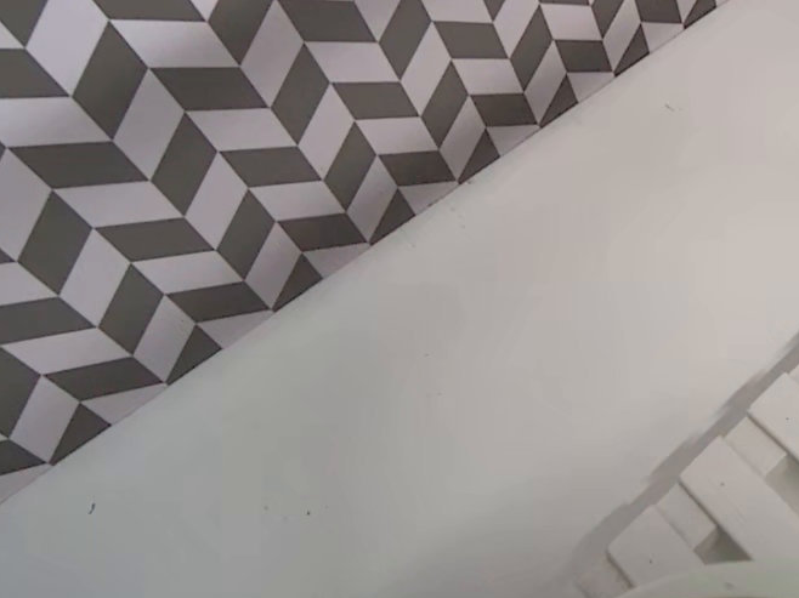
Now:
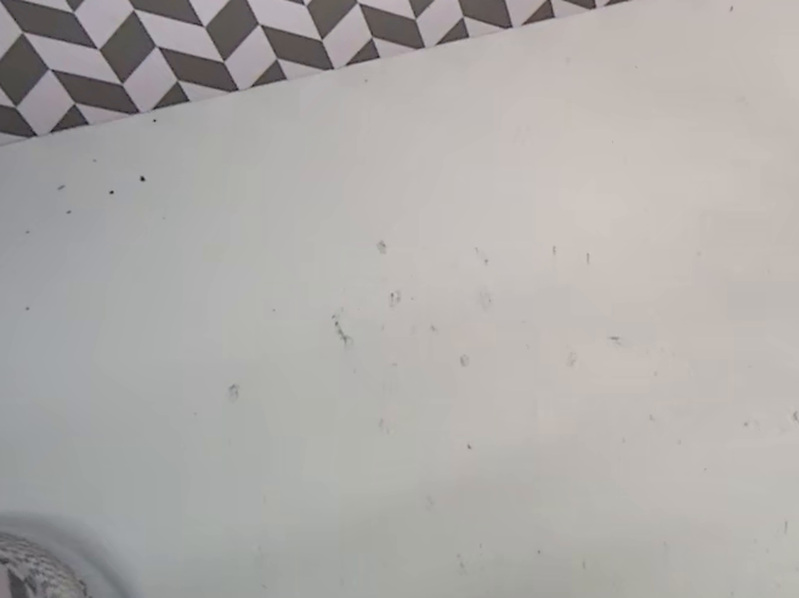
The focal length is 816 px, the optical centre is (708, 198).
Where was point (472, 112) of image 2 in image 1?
out of view
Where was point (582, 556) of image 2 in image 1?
out of view
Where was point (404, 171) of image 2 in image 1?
out of view
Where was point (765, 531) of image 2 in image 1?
out of view
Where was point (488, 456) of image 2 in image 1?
out of view
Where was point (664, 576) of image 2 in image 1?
out of view
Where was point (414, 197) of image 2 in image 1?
out of view
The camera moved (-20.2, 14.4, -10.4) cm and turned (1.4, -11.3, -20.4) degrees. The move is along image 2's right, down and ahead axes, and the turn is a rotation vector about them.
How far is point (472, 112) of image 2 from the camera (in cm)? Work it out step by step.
In image 1: out of view, so can't triangulate
Depth ~ 42.6 cm
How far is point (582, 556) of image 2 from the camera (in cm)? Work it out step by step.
In image 1: out of view, so can't triangulate
Depth ~ 26.3 cm
